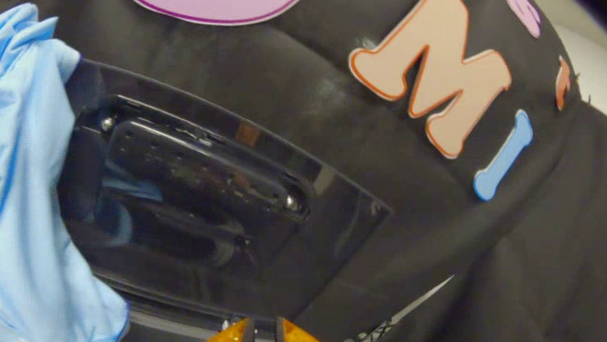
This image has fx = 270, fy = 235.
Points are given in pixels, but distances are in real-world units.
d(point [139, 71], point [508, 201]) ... 935 mm
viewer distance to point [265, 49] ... 328 mm
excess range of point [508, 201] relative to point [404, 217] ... 119 mm
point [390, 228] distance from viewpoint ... 539 mm
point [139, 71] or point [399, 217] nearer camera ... point [139, 71]
